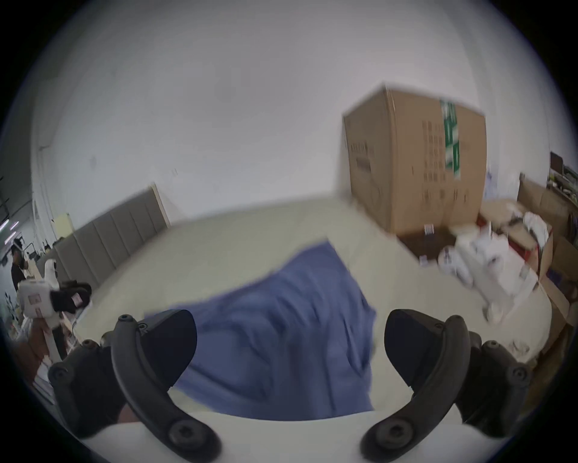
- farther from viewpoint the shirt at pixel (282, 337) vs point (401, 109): Point (401, 109).
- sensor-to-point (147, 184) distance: 1.14 m.
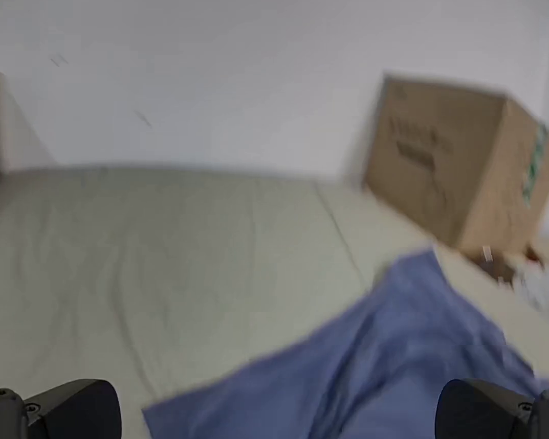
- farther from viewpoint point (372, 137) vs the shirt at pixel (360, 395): Point (372, 137).
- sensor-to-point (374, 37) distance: 1.02 m.
